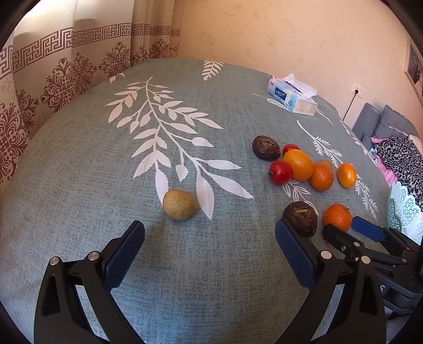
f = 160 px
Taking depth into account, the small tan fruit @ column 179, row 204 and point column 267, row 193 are 100mm apart.
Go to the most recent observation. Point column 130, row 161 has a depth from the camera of 170mm.
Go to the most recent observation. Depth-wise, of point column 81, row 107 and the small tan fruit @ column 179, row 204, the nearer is the small tan fruit @ column 179, row 204.
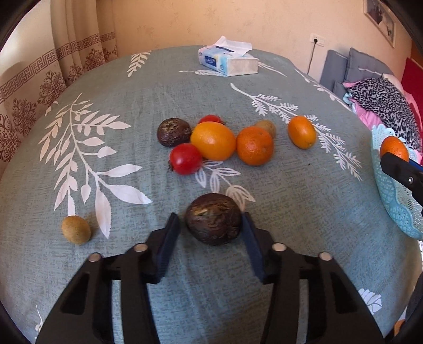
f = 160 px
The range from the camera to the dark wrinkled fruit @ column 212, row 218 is 108mm.
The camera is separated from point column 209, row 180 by 151mm.
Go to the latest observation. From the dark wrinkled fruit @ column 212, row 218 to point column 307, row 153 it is 152mm.
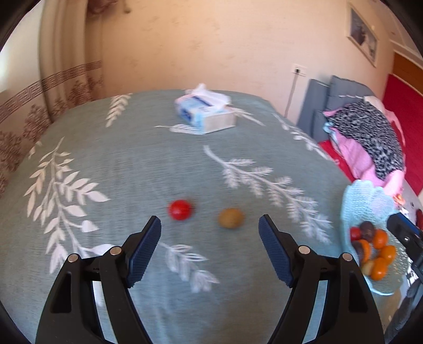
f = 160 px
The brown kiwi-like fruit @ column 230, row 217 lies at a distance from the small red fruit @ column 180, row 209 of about 60mm.
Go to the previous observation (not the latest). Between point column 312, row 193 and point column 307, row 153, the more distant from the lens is point column 307, row 153.
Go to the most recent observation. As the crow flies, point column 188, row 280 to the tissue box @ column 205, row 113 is 293mm.
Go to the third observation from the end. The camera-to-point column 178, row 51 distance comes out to 877mm.
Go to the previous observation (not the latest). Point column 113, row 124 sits 199mm from the camera.
